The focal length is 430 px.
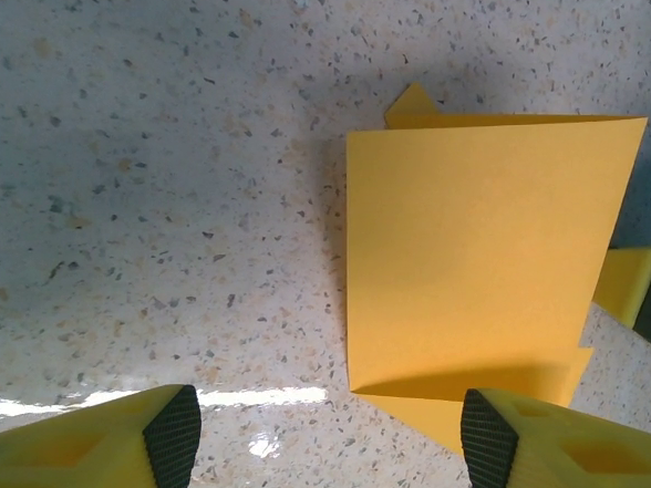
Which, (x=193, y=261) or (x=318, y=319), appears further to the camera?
(x=318, y=319)

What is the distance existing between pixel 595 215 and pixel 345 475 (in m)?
0.131

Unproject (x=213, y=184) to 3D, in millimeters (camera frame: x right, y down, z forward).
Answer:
(-33, -18, 127)

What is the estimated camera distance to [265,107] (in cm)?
13.1

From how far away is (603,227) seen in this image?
0.143 m

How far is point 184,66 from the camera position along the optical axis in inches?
4.67

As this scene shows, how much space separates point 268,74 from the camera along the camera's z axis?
130mm

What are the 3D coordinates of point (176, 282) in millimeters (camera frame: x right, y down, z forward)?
(-44, 11, 126)

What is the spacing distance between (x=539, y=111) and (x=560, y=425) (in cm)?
15.7

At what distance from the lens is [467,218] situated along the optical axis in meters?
0.136

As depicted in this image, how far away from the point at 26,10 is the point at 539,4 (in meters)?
0.183

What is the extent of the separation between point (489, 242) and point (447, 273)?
0.66 inches

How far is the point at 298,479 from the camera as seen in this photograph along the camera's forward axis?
0.157m

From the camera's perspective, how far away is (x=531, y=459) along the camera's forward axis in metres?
0.063

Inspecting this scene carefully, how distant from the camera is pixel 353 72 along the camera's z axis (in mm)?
143

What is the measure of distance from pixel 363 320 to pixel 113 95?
102 millimetres

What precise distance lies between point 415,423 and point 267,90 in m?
0.141

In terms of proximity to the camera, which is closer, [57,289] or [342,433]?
[57,289]

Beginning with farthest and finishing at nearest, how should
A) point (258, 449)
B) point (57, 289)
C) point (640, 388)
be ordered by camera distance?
point (640, 388) > point (258, 449) > point (57, 289)

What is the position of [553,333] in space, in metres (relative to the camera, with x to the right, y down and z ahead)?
(0.086, 0.034, 0.162)

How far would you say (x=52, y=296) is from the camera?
0.366 feet

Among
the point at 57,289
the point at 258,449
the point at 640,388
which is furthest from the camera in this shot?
the point at 640,388

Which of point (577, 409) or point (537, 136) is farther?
point (577, 409)
